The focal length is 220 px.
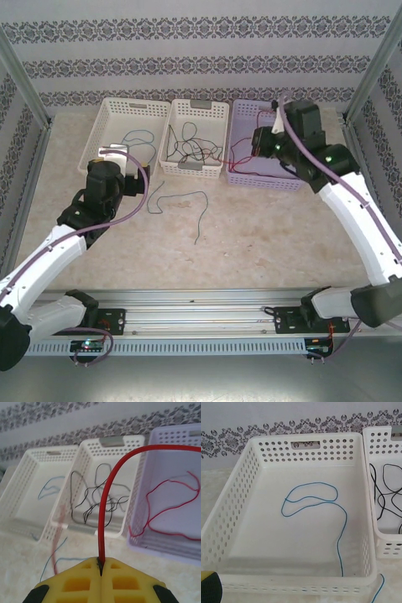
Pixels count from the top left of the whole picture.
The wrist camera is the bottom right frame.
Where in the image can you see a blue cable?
(313, 500)

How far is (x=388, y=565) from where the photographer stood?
33.6 centimetres

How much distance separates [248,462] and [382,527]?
312 millimetres

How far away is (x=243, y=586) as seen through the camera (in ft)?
1.036

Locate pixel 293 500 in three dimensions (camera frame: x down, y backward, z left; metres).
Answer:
(-0.005, -0.466, 0.016)

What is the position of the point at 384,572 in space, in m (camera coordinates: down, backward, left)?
(0.112, -0.330, -0.132)

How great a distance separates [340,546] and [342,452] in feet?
0.752

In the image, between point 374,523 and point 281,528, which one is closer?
point 374,523

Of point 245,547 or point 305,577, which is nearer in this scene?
point 305,577

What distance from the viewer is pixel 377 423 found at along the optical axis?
19.52 inches

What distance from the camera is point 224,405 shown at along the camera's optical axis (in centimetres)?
47.4

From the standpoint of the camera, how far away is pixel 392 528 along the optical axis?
1.243 feet

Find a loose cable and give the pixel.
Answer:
(375, 596)

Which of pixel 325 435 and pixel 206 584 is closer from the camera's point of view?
pixel 206 584

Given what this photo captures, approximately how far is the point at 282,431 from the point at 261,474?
0.114 meters

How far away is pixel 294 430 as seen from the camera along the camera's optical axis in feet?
1.682

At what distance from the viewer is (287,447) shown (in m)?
0.510

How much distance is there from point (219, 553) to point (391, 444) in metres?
0.422

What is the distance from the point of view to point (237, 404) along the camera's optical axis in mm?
471
